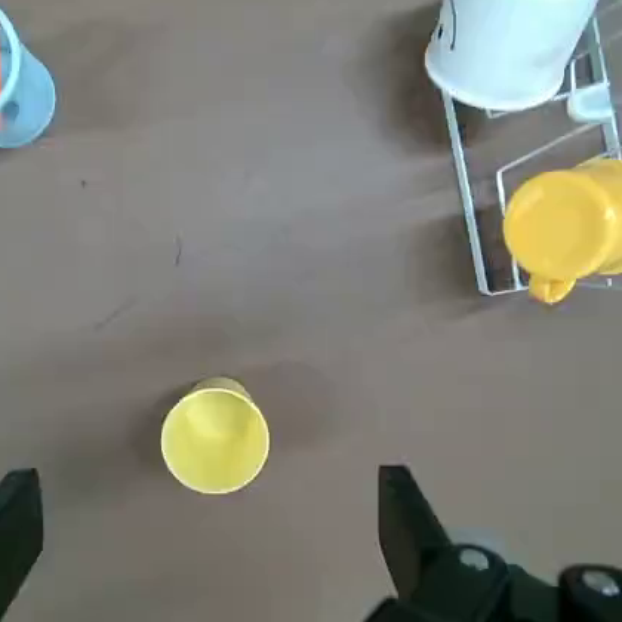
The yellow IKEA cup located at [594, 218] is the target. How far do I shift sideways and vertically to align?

Right 20 centimeters, then up 6 centimeters

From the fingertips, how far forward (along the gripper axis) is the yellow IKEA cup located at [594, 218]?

~17 centimeters

